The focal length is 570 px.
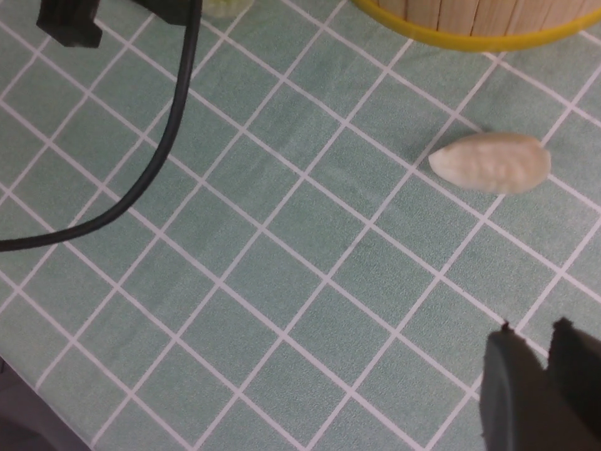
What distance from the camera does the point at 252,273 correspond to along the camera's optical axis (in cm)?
32.8

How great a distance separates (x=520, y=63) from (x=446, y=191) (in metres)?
0.087

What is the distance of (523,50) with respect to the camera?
33.0cm

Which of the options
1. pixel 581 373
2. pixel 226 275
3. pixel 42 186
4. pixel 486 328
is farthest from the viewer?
pixel 42 186

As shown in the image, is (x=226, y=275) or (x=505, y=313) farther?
(x=226, y=275)

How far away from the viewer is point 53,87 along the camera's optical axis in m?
0.372

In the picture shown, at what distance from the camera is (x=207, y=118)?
352 mm

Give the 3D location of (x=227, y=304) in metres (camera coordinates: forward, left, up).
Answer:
(0.326, 0.042, -0.046)

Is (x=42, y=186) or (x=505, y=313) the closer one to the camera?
(x=505, y=313)

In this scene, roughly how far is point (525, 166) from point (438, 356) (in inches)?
4.33

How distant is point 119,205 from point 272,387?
0.142 m

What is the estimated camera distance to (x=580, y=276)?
0.301 meters

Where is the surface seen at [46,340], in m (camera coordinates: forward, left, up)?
(0.339, 0.150, -0.068)

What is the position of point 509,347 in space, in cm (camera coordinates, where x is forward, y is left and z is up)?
(10.0, -3.7, -2.2)

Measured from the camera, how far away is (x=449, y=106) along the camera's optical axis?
33.1 centimetres

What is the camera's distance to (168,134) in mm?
351

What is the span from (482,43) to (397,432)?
0.727ft

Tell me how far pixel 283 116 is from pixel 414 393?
17.6 cm

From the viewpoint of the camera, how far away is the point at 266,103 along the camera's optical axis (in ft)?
1.141

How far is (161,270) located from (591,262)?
9.44 inches

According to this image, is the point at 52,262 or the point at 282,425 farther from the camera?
the point at 52,262

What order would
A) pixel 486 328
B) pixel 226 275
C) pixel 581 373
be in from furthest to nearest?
pixel 226 275 → pixel 486 328 → pixel 581 373

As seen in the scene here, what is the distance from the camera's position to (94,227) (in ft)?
1.140
